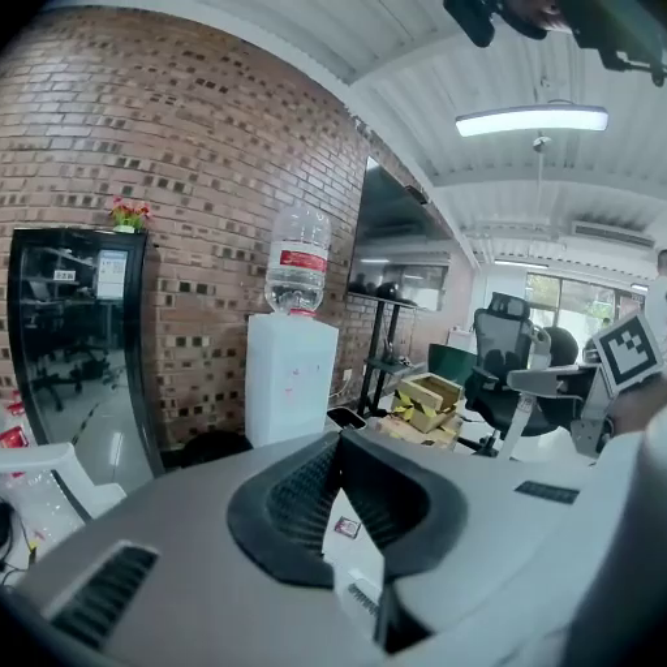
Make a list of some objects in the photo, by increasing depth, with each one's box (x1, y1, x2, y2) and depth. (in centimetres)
- white water dispenser: [245, 314, 337, 447]; 71.2 cm
- clear water bottle: [264, 203, 331, 317]; 71.3 cm
- cardboard box: [376, 414, 461, 451]; 103.4 cm
- cardboard box: [390, 395, 455, 434]; 107.7 cm
- black television: [348, 158, 457, 311]; 115.2 cm
- black office chair: [459, 293, 578, 456]; 124.8 cm
- cardboard box: [397, 373, 462, 412]; 142.7 cm
- black tv stand: [357, 298, 423, 417]; 145.2 cm

